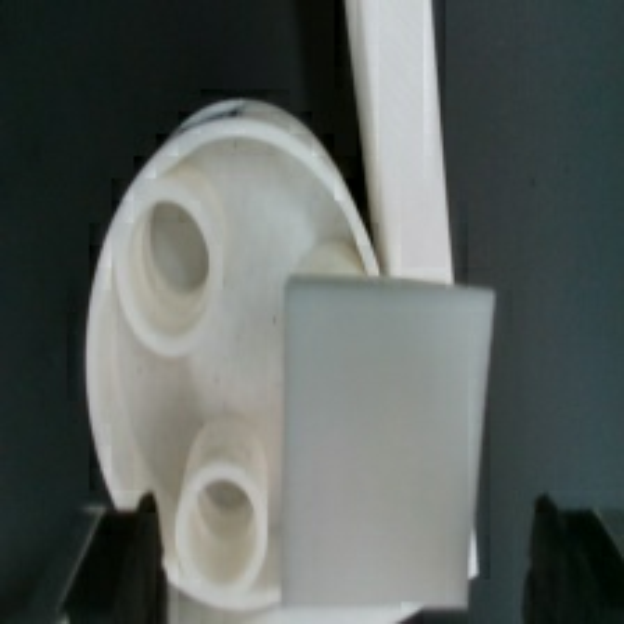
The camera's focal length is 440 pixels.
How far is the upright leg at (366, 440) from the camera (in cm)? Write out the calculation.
Physical size ≈ 3.4 cm
Edges: (285, 439), (480, 443)
Apparent size = √((480 - 285)² + (443 - 439)²) = 195 px
Depth = focal length · physical size / apparent size = 440 · 3.4 / 195 = 7.7 cm
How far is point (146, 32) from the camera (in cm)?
15.0
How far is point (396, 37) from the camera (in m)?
0.130
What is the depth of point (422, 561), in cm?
8.1
